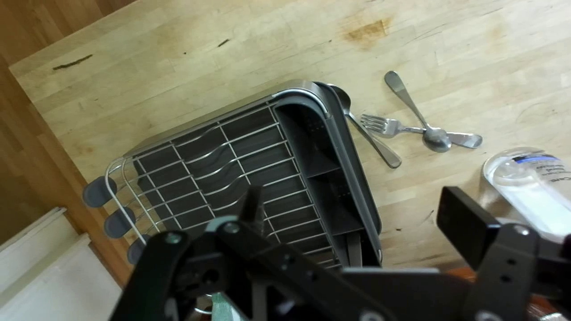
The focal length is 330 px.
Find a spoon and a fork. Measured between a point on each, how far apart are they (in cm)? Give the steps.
Spoon: at (437, 141), depth ≈ 53.2 cm
Fork: at (387, 127), depth ≈ 52.3 cm
Gap across the image ≈ 8.7 cm
Depth gap = 53.2 - 52.3 = 0.9 cm
Total distance = sqrt(gap across the image^2 + depth gap^2) = sqrt(8.7^2 + 0.9^2) = 8.7 cm
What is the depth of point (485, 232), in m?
0.124
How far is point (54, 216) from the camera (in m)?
1.828
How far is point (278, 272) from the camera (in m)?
0.086
